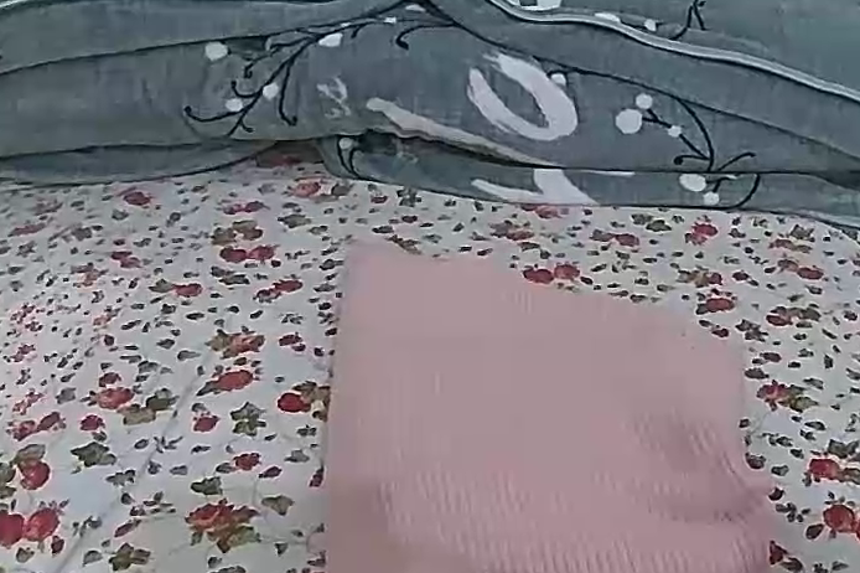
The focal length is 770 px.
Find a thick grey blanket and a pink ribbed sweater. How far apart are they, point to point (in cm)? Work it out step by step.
Thick grey blanket: at (74, 8), depth ≈ 49.9 cm
Pink ribbed sweater: at (535, 457), depth ≈ 31.9 cm
Gap in the image plane ≈ 50.7 cm
Depth gap = 49.9 − 31.9 = 18.0 cm
Distance = √(gap in the image plane² + depth gap²) = √(50.7² + 18.0²) = 53.8 cm
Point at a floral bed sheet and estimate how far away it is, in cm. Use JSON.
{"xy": [13, 417], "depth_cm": 37.6}
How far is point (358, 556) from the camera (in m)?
0.288
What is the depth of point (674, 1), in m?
0.652
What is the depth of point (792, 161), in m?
0.637
